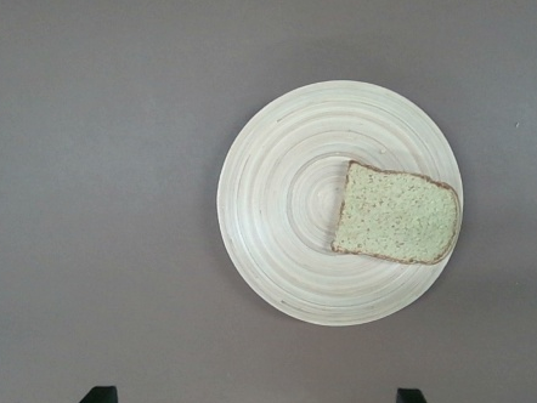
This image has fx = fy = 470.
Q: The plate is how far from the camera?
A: Roughly 60.7 centimeters from the viewpoint.
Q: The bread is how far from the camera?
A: Roughly 58.3 centimeters from the viewpoint.
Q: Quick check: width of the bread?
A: roughly 14.5 centimeters
